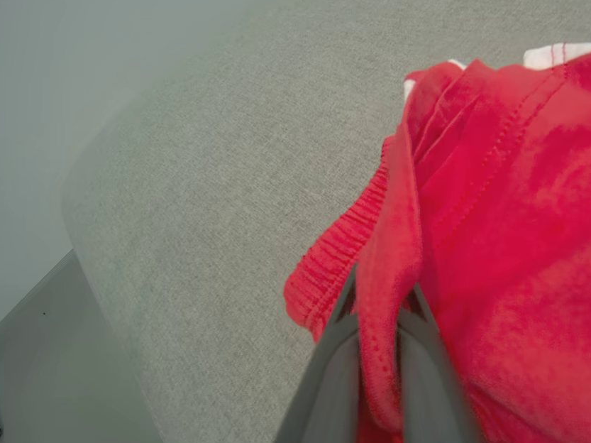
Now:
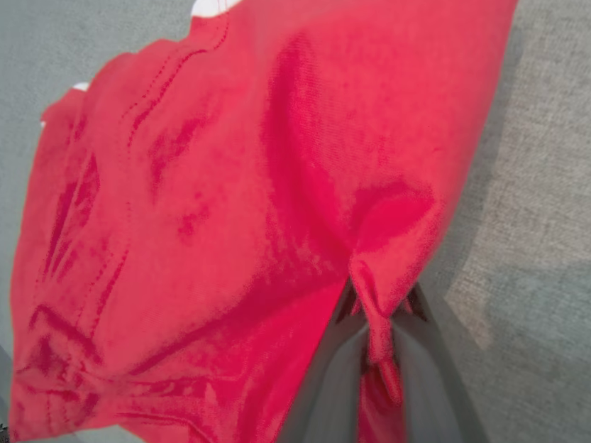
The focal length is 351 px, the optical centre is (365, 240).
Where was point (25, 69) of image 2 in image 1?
[286, 79]
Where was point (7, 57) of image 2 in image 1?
[262, 67]
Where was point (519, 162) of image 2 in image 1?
out of view
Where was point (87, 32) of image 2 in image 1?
[377, 64]
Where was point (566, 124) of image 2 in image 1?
out of view
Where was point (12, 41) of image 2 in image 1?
[272, 57]
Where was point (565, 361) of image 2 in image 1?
out of view
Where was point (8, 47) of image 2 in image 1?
[265, 61]
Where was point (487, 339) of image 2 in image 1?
out of view
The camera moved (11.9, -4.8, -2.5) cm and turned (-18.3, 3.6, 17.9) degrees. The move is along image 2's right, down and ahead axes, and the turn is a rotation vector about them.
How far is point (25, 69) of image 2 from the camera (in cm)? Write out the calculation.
Match in image 1: (286, 79)
Lens distortion: too large to triangulate
Estimated depth ≈ 23.5 cm
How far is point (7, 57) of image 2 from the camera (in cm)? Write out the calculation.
Match in image 1: (262, 67)
Lens distortion: too large to triangulate
Estimated depth ≈ 25.2 cm
